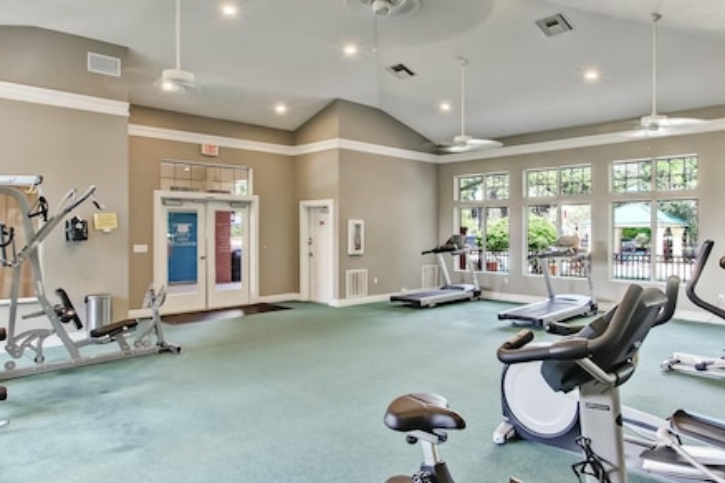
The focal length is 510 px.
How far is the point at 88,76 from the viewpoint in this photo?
6.77 meters

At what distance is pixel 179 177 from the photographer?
29.8 ft

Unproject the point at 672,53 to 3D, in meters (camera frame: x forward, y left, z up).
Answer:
(6.07, -4.00, 2.42)

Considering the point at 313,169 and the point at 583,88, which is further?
the point at 313,169

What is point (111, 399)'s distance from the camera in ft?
15.3

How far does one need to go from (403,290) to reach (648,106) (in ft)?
18.6

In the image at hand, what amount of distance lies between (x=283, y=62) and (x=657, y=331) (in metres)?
6.71

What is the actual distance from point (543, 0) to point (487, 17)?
81cm

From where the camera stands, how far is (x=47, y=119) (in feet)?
21.5

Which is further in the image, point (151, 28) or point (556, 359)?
point (151, 28)

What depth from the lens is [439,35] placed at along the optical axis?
6801 millimetres

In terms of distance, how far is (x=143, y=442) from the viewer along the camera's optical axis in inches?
147

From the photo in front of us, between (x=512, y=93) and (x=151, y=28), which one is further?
(x=512, y=93)

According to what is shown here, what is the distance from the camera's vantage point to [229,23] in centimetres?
660

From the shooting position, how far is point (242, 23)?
6628mm

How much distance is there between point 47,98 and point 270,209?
4288 mm

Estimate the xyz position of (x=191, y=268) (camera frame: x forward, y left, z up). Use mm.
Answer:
(9350, 2987, -448)

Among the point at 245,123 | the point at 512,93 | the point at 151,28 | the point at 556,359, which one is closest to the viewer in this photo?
the point at 556,359

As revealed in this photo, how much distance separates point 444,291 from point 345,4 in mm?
5624

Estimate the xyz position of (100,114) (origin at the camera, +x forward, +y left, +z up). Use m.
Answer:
(6.93, 3.44, 1.70)

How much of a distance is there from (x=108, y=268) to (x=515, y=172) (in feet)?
24.1

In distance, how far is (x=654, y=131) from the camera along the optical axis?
5.56 metres

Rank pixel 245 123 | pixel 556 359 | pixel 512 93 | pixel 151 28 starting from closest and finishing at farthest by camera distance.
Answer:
pixel 556 359
pixel 151 28
pixel 512 93
pixel 245 123
